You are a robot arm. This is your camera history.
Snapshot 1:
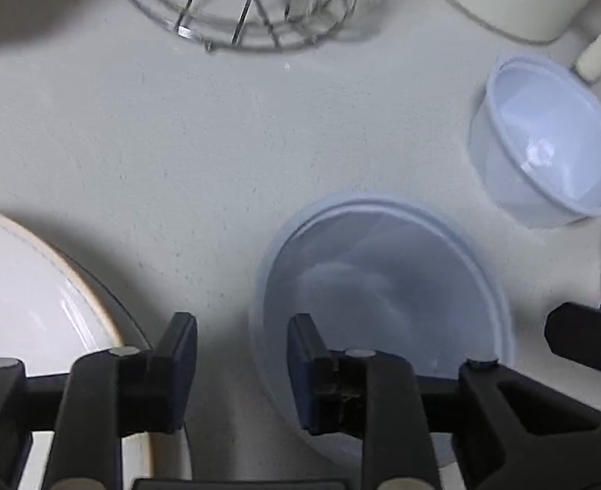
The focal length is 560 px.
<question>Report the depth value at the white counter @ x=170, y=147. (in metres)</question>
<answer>Approximately 0.269 meters.</answer>
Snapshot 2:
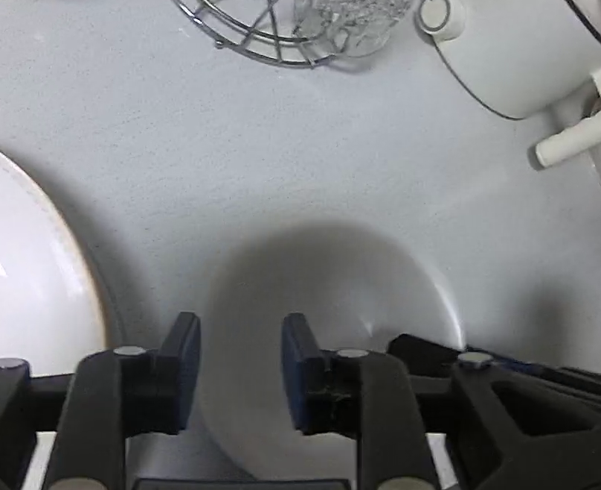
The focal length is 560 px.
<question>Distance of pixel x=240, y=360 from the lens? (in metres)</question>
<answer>Approximately 0.261 meters.</answer>
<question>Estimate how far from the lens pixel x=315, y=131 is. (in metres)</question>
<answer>Approximately 0.346 meters.</answer>
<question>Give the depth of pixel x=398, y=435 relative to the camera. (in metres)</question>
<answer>Approximately 0.078 meters.</answer>
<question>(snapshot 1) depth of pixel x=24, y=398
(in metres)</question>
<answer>Approximately 0.090 meters.</answer>
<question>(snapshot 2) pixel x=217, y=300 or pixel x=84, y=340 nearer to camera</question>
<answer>Pixel x=84, y=340.</answer>
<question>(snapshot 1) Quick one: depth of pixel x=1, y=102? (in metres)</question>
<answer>Approximately 0.248 meters.</answer>
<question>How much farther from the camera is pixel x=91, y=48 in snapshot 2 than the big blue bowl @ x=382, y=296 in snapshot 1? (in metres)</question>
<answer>0.037 meters.</answer>
